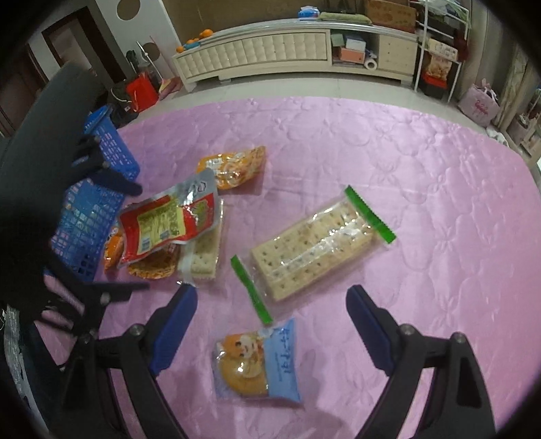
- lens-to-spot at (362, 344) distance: 4.6 inches
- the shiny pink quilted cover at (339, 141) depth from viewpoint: 8.0 inches
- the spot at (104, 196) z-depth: 8.4 inches
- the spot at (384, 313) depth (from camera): 3.0 inches
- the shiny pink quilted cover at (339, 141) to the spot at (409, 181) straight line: 3.3 inches
